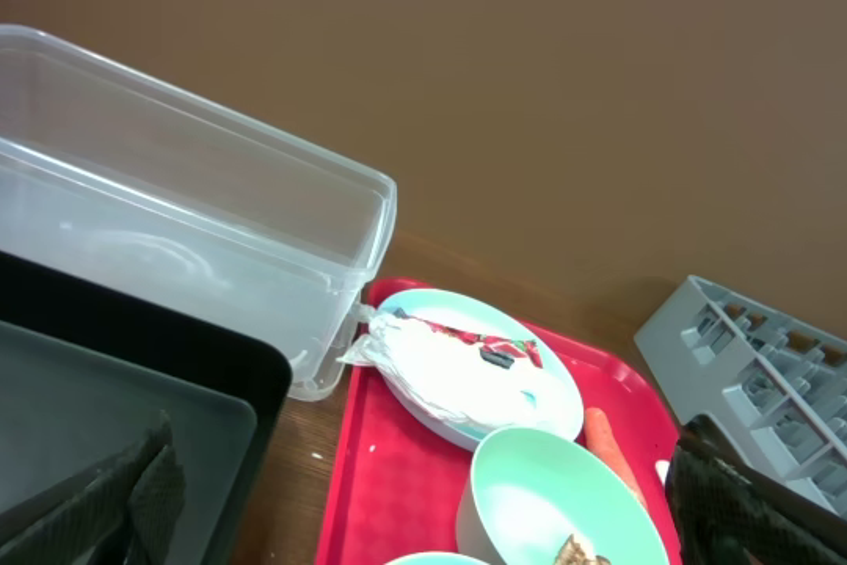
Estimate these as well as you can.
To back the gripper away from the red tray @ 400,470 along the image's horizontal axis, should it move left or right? Right
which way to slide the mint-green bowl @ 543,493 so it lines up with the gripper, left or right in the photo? Left
